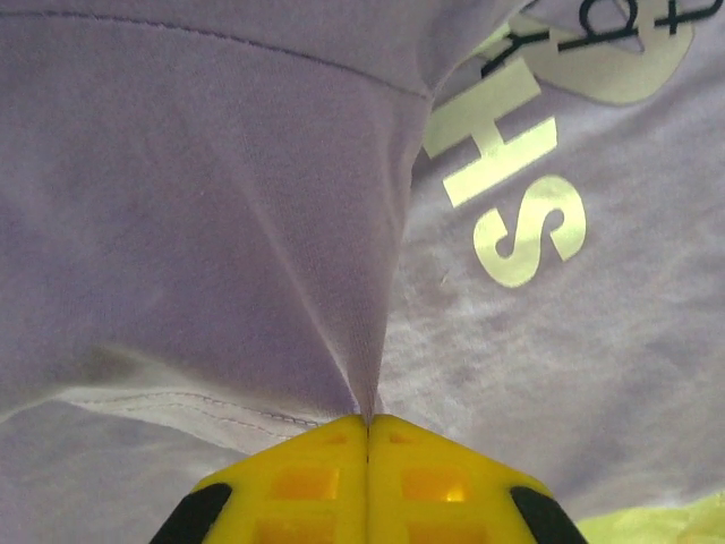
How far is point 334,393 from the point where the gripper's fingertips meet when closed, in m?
0.034

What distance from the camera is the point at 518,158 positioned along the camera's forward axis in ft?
0.400

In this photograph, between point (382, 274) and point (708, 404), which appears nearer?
point (382, 274)

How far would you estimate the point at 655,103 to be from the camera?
0.393 feet

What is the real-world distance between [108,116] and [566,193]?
12.3cm

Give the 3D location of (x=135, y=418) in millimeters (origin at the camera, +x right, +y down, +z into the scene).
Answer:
(-73, 47, 142)

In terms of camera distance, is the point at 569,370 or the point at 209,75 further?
the point at 569,370

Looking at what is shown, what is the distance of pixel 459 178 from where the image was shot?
4.82 inches

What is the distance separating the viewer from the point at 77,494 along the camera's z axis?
0.153 metres

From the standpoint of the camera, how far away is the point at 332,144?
0.365 ft

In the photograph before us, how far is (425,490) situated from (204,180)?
0.287ft

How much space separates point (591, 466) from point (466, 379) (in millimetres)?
71

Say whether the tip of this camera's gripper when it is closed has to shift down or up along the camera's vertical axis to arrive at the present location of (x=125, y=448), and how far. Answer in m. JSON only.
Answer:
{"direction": "down", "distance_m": 0.029}

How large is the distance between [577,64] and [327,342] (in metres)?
0.099

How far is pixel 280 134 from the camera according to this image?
110mm

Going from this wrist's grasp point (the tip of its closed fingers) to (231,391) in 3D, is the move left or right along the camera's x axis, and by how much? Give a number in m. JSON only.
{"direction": "left", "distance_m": 0.038}

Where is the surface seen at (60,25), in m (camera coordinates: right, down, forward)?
(-0.069, -0.056, 0.100)

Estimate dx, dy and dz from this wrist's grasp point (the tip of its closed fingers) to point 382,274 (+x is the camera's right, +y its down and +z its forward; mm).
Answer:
(4, -29, 29)

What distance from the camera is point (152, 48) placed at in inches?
4.05

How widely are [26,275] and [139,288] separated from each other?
0.098ft

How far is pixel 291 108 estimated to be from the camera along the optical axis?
0.108 m

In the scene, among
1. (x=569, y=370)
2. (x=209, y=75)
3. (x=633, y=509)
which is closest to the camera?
(x=209, y=75)

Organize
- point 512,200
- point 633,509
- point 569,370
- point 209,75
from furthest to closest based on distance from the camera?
point 633,509, point 569,370, point 512,200, point 209,75

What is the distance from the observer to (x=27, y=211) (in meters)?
0.113

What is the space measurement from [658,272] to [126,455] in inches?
7.27

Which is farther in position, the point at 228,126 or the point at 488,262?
the point at 488,262

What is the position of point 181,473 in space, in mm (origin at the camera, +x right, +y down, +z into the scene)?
(-63, 70, 154)
